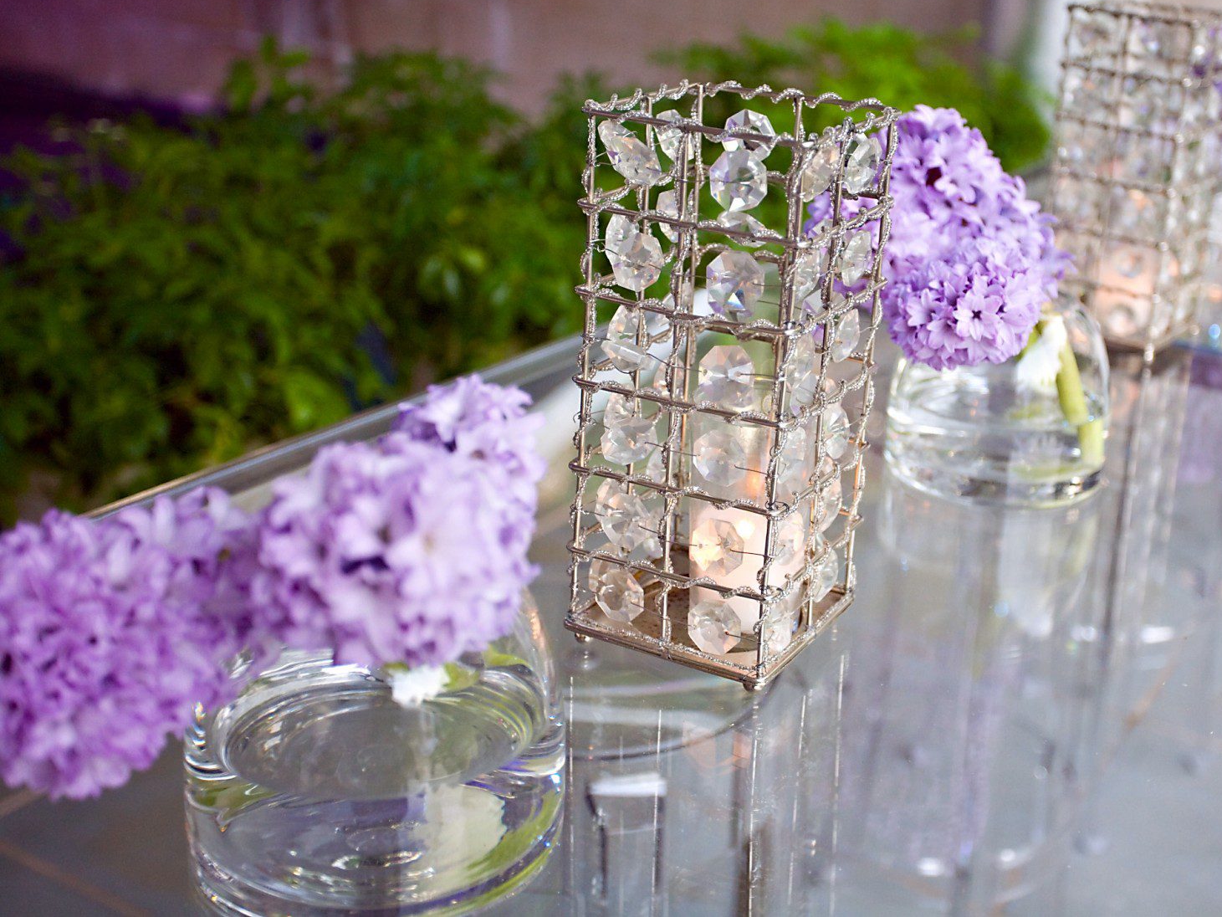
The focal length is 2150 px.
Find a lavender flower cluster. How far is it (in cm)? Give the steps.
Position in the image: (963, 248)
Edge pixels: (938, 108), (979, 363)
Span in pixels = sqrt((979 - 938)**2 + (363 - 108)**2) = 258 px
Actual span ~ 12.8 cm
Depth = focal length * actual span / span in pixels = 2150 * 12.8 / 258 = 106.7 cm
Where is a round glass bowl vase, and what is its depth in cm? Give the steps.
Position in the image: (1005, 423)
Edge pixels: (886, 450), (1109, 400)
Span in pixels = sqrt((1109 - 886)**2 + (450 - 400)**2) = 229 px
Actual span ~ 12.4 cm
Depth = focal length * actual span / span in pixels = 2150 * 12.4 / 229 = 116.4 cm
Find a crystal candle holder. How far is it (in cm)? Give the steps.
Position in the image: (726, 367)
Edge pixels: (703, 666), (749, 88)
Span in pixels = sqrt((749 - 703)**2 + (666 - 88)**2) = 580 px
Actual span ~ 25.9 cm
Depth = focal length * actual span / span in pixels = 2150 * 25.9 / 580 = 96.0 cm
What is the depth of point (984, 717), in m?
0.986
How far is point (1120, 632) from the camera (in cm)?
106.0
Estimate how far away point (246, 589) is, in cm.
77.7
